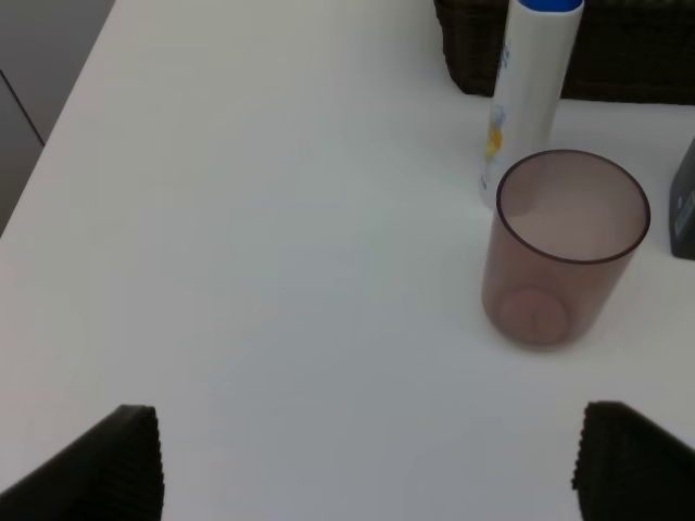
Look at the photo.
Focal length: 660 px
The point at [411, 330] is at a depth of 39 centimeters.
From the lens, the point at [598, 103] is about 50 centimeters away.
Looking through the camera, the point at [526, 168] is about 35 centimeters away.
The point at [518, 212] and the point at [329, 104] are 20 centimeters apart.
